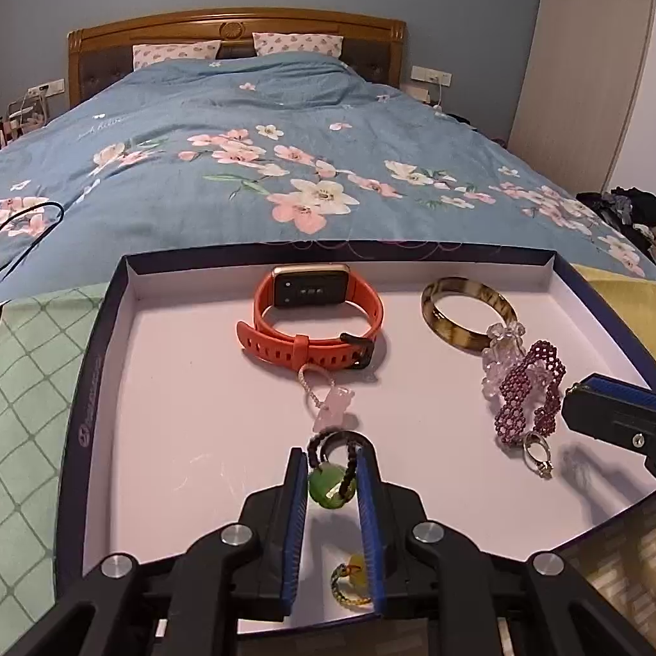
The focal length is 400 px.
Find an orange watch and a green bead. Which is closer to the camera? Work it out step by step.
Orange watch: pixel (316, 284), depth ~ 20.7 cm
Green bead: pixel (323, 483), depth ~ 12.7 cm
Depths: 12.7 < 20.7
Closer to the camera: green bead
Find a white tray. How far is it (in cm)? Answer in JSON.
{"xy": [195, 426], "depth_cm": 15.8}
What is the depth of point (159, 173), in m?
0.449
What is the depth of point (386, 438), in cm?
16.5
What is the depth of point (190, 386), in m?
0.172
